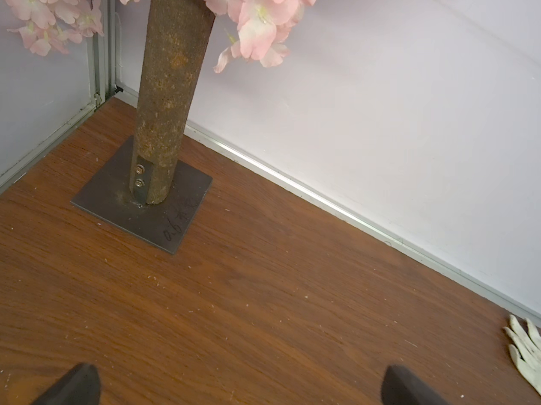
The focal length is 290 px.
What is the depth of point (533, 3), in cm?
29.8
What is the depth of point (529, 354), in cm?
48.7
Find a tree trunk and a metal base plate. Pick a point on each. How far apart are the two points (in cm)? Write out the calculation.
Tree trunk: at (180, 19), depth ≈ 21.7 cm
Metal base plate: at (157, 223), depth ≈ 38.5 cm
Difference across the image ≈ 16.7 cm
Depth difference = 38.5 - 21.7 = 16.8 cm
Total distance = √(difference across the image² + depth difference²) = √(16.7² + 16.8²) = 23.7 cm
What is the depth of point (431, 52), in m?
0.353
